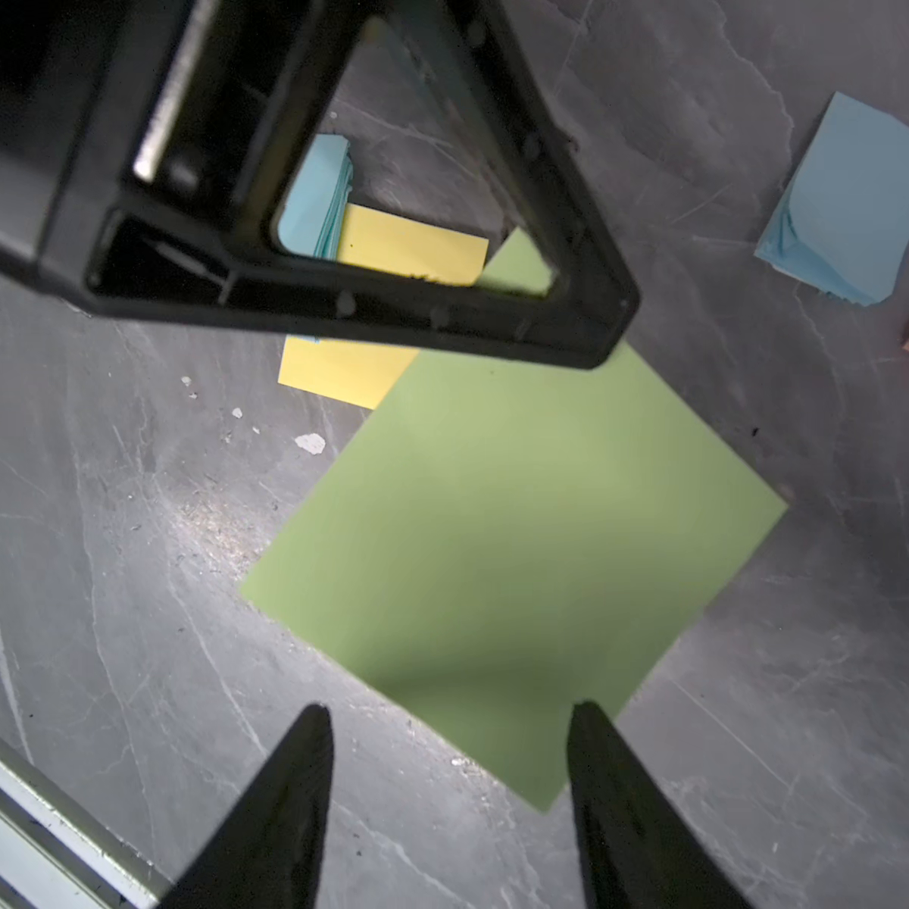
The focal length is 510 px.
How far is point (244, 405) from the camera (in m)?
0.230
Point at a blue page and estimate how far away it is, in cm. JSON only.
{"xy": [844, 222], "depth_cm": 20.3}
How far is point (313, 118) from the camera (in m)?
0.070
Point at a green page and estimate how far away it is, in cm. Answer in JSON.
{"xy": [530, 519], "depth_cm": 9.5}
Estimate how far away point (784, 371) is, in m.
0.216
